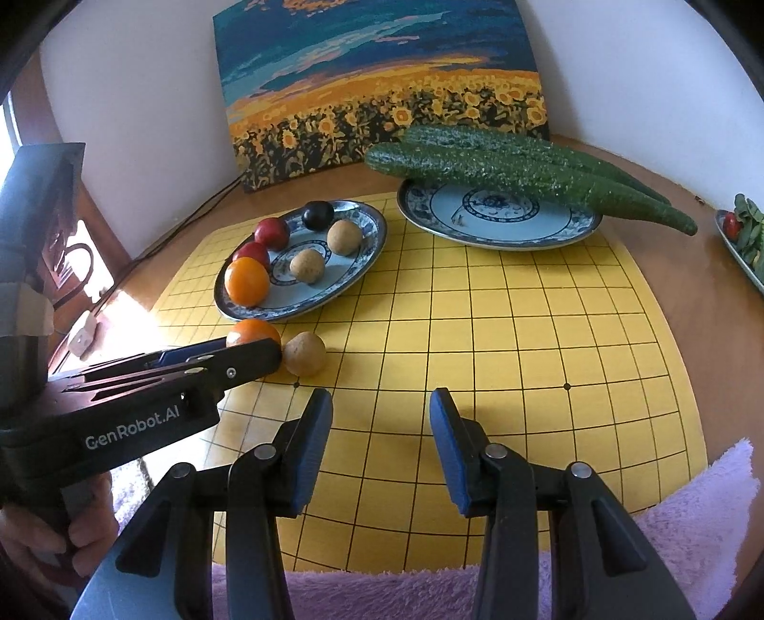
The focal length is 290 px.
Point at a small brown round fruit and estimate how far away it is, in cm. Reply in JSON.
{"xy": [303, 358], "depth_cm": 14.3}
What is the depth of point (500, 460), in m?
0.071
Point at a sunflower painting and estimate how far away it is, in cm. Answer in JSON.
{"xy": [322, 80], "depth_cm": 31.5}
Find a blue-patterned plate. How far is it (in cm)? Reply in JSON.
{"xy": [290, 298], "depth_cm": 19.8}
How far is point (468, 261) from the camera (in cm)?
19.0
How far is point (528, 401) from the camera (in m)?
0.121
